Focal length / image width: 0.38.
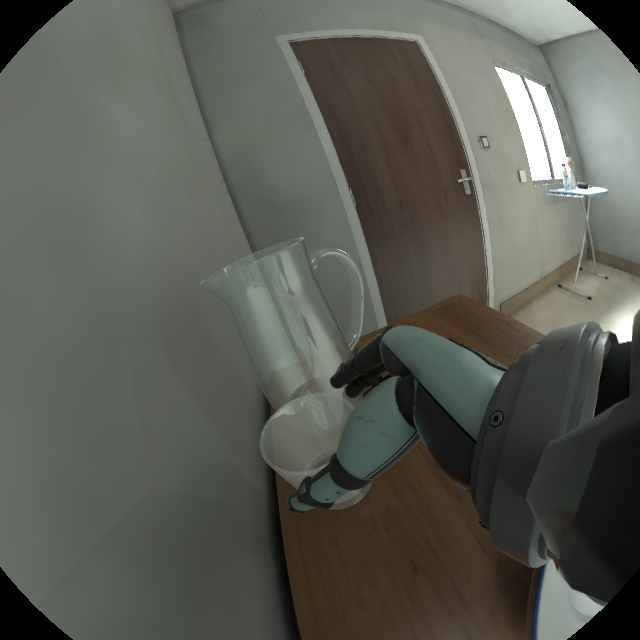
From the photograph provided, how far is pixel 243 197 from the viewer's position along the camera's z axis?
0.91 m

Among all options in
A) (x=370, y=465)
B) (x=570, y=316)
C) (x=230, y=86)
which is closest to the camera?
(x=370, y=465)

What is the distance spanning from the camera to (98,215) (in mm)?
112

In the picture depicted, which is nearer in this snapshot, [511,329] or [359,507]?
[359,507]

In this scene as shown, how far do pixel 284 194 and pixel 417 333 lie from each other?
1010 millimetres

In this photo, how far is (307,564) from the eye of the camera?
13.3 cm

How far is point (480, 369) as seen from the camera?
63 millimetres

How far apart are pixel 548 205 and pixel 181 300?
2428 millimetres

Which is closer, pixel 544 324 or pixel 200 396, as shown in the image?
pixel 200 396

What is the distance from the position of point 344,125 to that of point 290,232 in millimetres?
584

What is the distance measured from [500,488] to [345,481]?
0.246 feet

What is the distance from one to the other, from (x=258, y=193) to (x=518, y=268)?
177.3 cm

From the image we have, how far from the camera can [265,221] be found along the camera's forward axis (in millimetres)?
964

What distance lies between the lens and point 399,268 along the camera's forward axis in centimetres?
118.1

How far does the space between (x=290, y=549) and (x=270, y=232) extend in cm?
103.7

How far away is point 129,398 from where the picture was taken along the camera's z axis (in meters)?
0.11

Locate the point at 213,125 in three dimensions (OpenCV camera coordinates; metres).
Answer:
(-0.462, -0.843, 0.746)

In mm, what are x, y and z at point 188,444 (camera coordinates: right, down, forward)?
(-95, 90, 142)

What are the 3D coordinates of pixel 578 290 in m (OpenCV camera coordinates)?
(2.299, -0.262, 1.272)

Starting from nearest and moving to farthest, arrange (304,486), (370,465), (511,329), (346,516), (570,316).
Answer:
(370,465)
(304,486)
(346,516)
(511,329)
(570,316)

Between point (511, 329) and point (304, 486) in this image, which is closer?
point (304, 486)

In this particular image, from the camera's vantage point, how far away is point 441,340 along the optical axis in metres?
0.09

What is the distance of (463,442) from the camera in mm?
50
